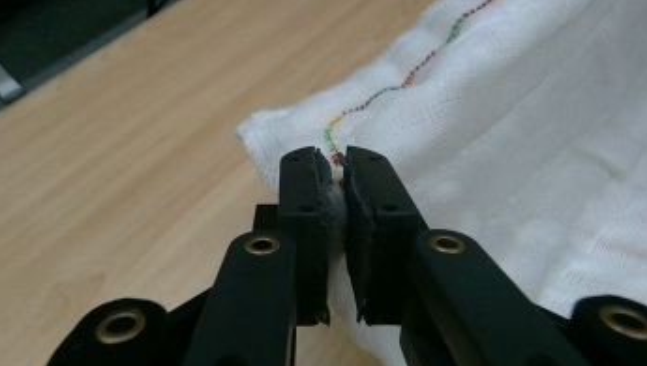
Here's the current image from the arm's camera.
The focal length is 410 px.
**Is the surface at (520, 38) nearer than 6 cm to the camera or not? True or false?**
False

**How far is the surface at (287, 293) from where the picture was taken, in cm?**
Approx. 6.4 cm

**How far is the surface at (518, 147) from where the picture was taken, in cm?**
Approx. 17.2 cm

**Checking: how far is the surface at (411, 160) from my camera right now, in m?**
Approx. 0.129 m

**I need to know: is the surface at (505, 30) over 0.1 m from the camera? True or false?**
True

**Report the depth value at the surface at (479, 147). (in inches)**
Approx. 6.1 in

